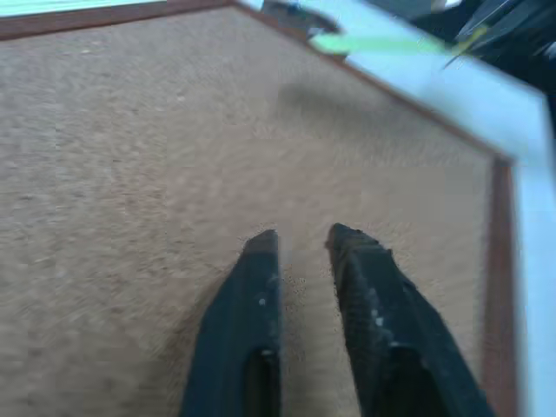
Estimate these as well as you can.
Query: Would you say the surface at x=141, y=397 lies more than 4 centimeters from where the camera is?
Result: Yes.
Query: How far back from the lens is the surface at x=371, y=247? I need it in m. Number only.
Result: 0.080
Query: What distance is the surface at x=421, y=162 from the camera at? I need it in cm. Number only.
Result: 20.7
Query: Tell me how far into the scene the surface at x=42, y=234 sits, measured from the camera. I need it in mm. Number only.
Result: 97
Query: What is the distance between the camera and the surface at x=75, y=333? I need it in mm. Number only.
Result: 83
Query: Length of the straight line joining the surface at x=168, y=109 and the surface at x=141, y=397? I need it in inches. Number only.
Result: 4.7
